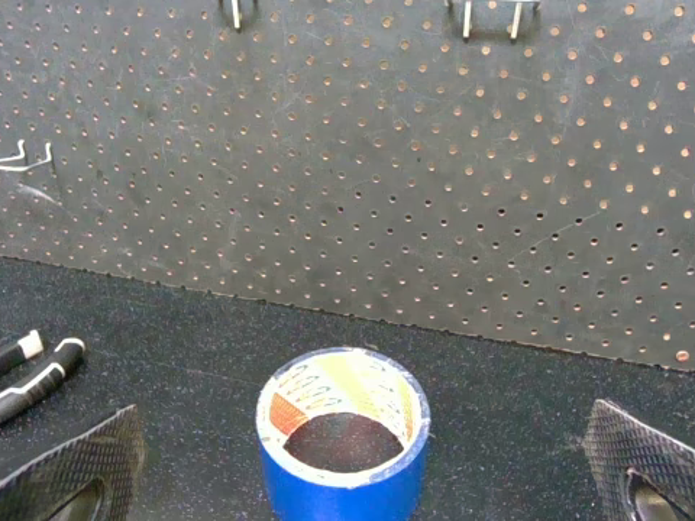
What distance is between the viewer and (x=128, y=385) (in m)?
0.325

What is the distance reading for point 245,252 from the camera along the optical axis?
0.399 m

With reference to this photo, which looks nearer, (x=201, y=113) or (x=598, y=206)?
(x=598, y=206)

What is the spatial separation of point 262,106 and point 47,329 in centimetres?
24.2

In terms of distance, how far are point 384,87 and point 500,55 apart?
0.076m

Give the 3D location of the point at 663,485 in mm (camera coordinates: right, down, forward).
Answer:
(50, 36, 73)

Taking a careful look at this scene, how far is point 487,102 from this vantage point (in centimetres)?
30.1

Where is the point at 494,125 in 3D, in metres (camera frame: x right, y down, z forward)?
(0.096, -0.088, 0.305)

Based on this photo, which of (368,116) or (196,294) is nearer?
(368,116)

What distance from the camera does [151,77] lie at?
0.363 m

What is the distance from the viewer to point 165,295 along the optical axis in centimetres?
42.1

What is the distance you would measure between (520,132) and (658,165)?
87 mm

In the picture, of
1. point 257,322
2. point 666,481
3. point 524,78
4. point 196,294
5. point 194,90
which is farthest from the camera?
point 196,294

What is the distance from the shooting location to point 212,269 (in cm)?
41.5

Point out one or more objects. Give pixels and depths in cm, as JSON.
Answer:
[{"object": "tape roll", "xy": [342, 437], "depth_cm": 28.6}]

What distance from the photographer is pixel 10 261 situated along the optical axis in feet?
1.544

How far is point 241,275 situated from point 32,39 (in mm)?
242

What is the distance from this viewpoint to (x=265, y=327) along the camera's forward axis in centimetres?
38.2
